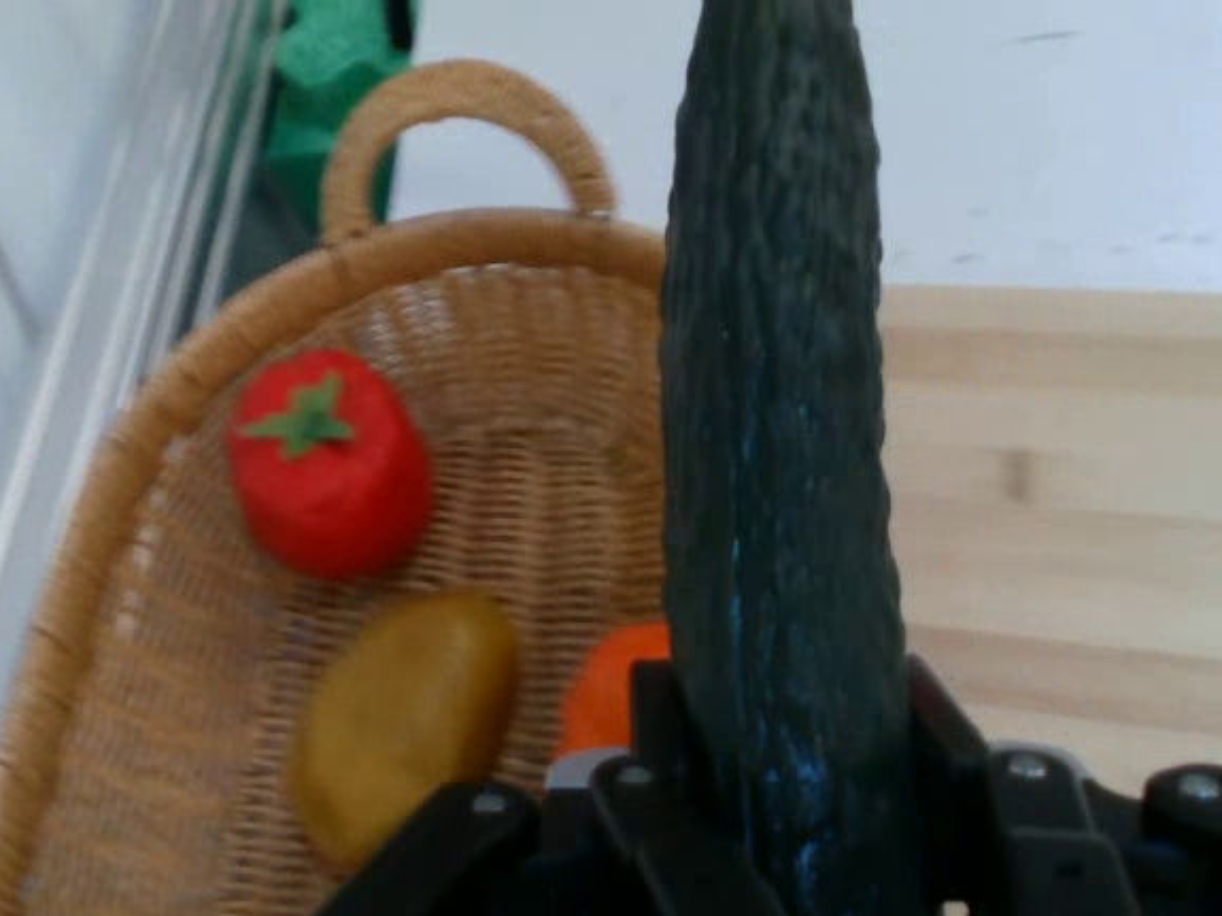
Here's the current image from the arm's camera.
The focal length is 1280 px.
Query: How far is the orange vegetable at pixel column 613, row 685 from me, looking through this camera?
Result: 35.1cm.
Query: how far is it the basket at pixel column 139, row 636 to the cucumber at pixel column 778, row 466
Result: 33.4cm.
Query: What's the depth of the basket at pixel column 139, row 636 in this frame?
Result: 43.9cm.
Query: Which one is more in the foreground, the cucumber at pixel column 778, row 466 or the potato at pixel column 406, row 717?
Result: The cucumber.
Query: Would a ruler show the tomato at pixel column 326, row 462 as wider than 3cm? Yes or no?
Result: Yes.
